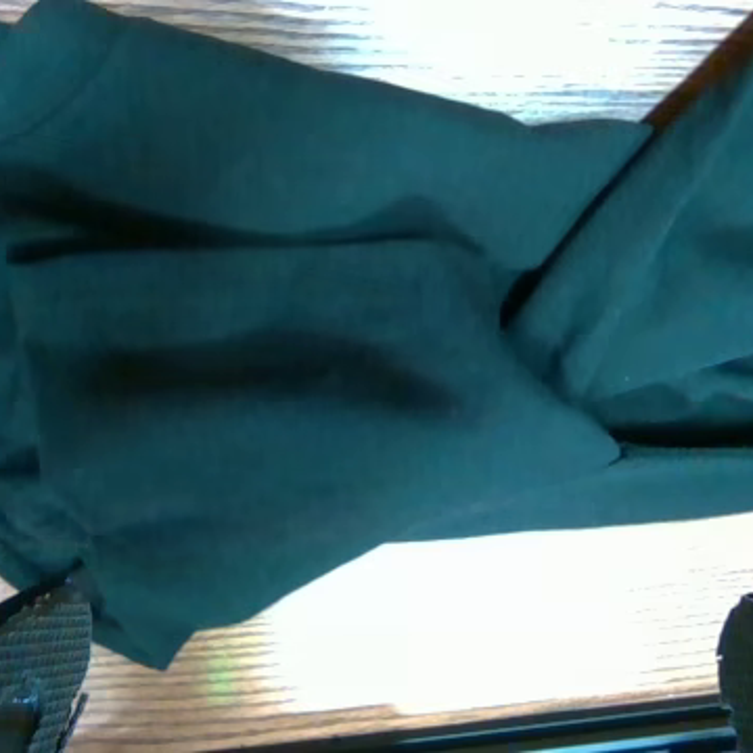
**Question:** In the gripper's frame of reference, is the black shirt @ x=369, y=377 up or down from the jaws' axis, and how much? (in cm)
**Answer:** 2.2 cm down

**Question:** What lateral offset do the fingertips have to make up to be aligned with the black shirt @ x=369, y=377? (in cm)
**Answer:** 1.3 cm to the left

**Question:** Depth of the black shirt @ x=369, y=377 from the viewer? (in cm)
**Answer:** 21.5 cm

